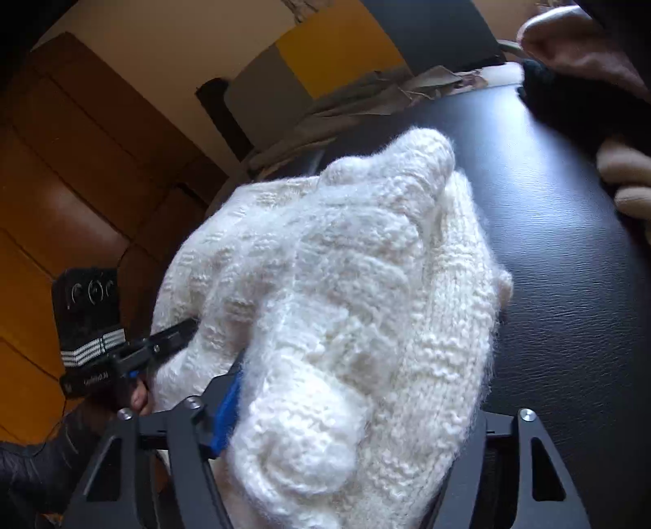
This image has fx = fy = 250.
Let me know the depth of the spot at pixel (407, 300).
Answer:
7.4 centimeters
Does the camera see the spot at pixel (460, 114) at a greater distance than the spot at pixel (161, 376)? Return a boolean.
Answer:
True
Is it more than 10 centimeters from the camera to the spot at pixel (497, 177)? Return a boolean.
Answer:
True
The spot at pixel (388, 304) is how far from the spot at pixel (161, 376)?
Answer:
15.2 centimeters
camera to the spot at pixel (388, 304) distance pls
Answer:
7.3 centimeters
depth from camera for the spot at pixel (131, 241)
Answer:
91.8 centimeters
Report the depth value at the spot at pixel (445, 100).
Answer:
28.4 centimeters
